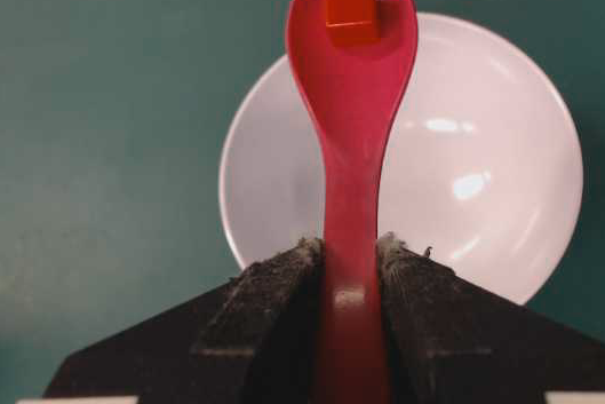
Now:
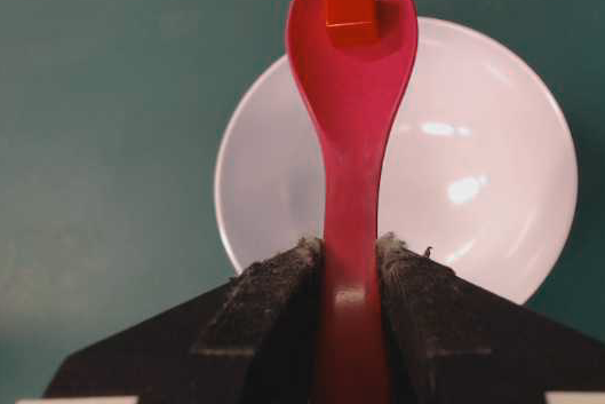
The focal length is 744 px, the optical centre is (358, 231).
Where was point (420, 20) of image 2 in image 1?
[422, 17]
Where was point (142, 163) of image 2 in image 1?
[145, 163]
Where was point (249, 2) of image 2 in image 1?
[251, 0]
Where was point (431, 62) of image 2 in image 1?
[435, 59]
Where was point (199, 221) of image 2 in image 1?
[203, 221]
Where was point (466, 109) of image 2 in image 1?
[469, 106]
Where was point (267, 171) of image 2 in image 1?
[270, 170]
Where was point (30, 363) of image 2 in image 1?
[35, 364]
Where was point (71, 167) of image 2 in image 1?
[74, 168]
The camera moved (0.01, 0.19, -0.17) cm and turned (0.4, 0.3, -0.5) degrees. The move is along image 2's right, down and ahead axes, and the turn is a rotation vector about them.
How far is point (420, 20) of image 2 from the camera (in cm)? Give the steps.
In image 1: (422, 17)
Lens distortion: small
With the camera's turn undone = (422, 17) rotated by (-0.4, -0.3, 0.5) degrees = (420, 23)
Parallax in y = 23 - 20 = 3 px, too small to triangulate
Depth ≈ 34.1 cm
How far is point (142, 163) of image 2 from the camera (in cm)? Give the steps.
In image 1: (145, 163)
Lens distortion: small
With the camera's turn undone = (145, 163) rotated by (-0.4, -0.3, 0.5) degrees = (141, 166)
Parallax in y = 166 - 163 = 3 px, too small to triangulate
Depth ≈ 40.9 cm
